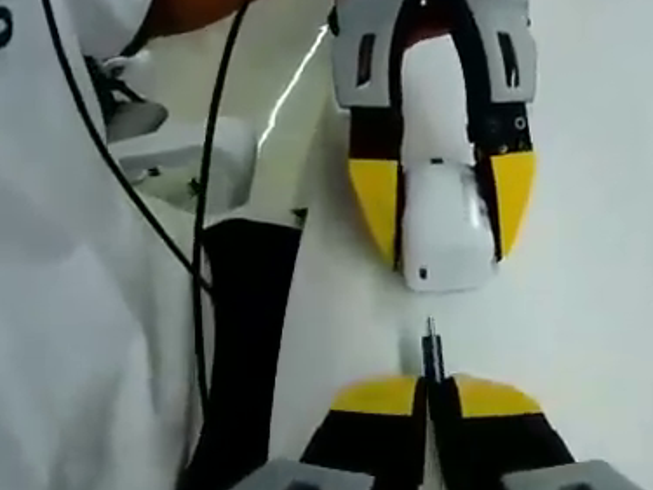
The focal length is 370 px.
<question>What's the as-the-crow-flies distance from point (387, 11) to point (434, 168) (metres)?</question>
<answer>0.077 m.</answer>
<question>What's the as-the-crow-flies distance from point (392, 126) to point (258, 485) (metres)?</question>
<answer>0.138 m.</answer>
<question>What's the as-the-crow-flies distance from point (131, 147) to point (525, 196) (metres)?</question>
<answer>0.512 m.</answer>
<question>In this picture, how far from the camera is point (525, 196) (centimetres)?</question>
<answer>14.4 cm.</answer>
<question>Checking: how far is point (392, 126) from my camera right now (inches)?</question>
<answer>5.9 in.</answer>
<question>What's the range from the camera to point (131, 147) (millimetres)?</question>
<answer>470 mm.</answer>
